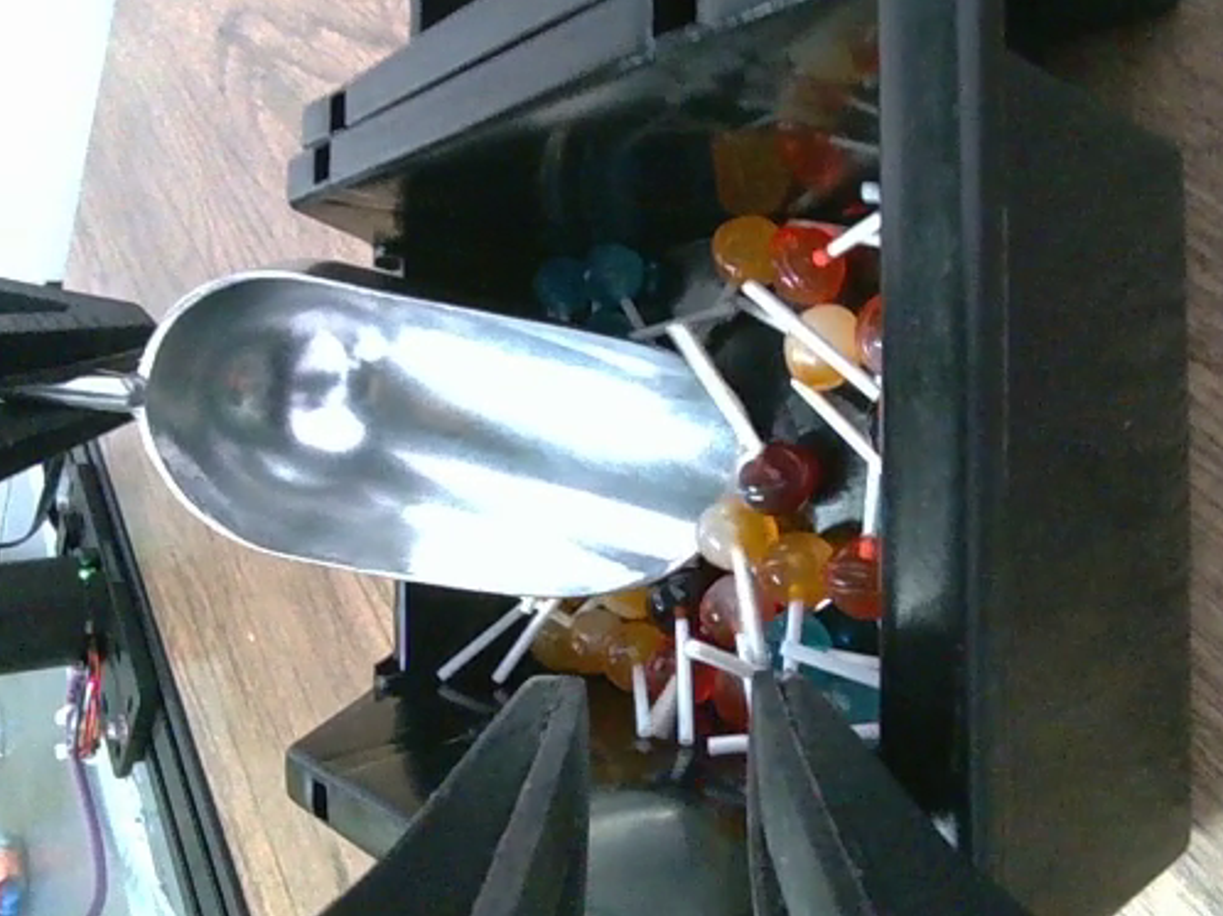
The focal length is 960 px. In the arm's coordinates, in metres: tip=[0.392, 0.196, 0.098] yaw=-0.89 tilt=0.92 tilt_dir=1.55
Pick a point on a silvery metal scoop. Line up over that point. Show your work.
Silvery metal scoop: pixel (342, 421)
Going straight down, the gripper lands at: (1042, 637)
Gap right in the picture ≈ -0.111 m
Gap up in the picture ≈ 0.036 m
Picture right, in the arm's axes = (cos(yaw), sin(yaw)) = (cos(-0.89), sin(-0.89)) = (0.629, -0.777)
Picture up, in the arm's axes = (-sin(yaw), cos(yaw)) = (0.777, 0.629)
Move = gap right * picture right + gap up * picture up = -0.111 * (0.629, -0.777) + 0.036 * (0.777, 0.629) = (-0.042, 0.109) m
Target = tip + move = (0.392, 0.196) + (-0.042, 0.109) = (0.350, 0.305) m
Length of the move = sqrt((-0.042)^2 + 0.109^2) = 0.117 m
Lined up before the move (within 0.02 m)? 0.117 >= 0.02, so no
